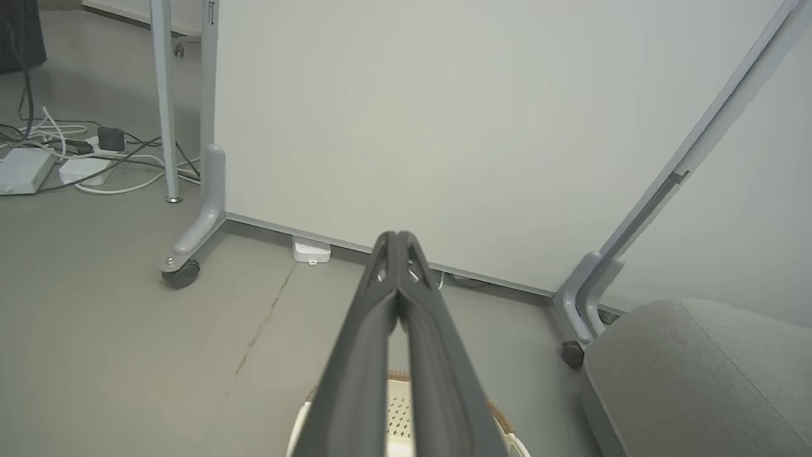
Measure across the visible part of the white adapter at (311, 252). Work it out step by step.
Actual size ≈ 9.3 cm
Endpoints: (293, 248), (329, 256)
Apparent size = √((329 - 293)² + (256 - 248)²) = 37 px
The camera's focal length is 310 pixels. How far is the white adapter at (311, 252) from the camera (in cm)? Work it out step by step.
Depth = focal length × actual size / apparent size = 310 × 9.3 / 37 = 77.9 cm
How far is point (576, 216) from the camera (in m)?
0.743
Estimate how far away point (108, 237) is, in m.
0.665
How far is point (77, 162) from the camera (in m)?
0.795
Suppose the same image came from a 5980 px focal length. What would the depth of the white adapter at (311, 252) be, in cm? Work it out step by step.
Depth = focal length × actual size / apparent size = 5980 × 9.3 / 37 = 1503.1 cm
